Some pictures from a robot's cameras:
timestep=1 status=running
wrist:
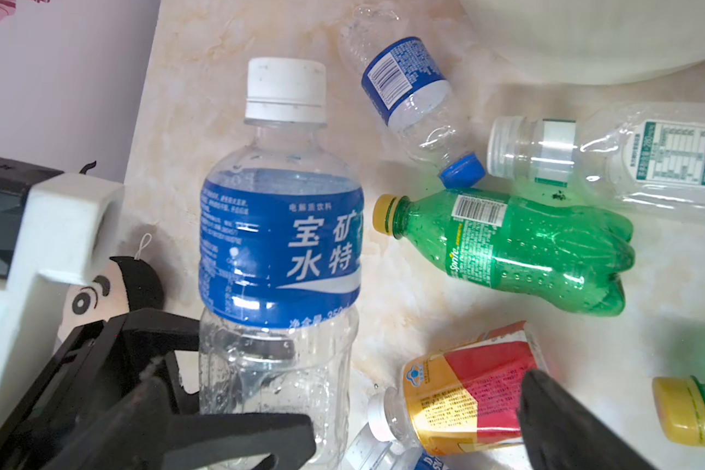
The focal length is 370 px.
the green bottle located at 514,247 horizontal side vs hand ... right
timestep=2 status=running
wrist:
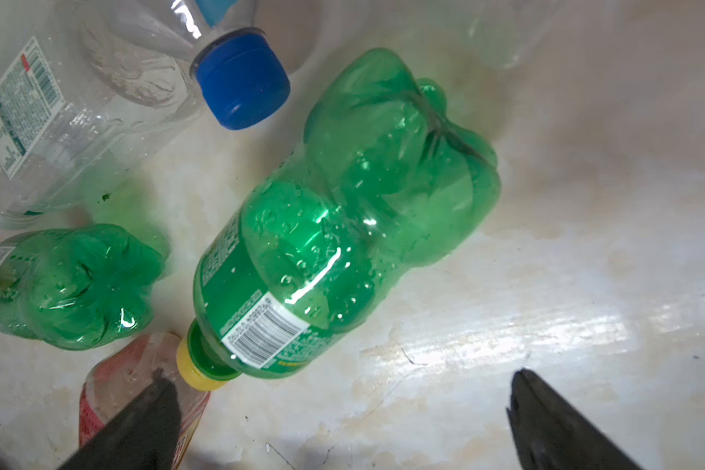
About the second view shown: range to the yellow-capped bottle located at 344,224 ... 10.4 centimeters
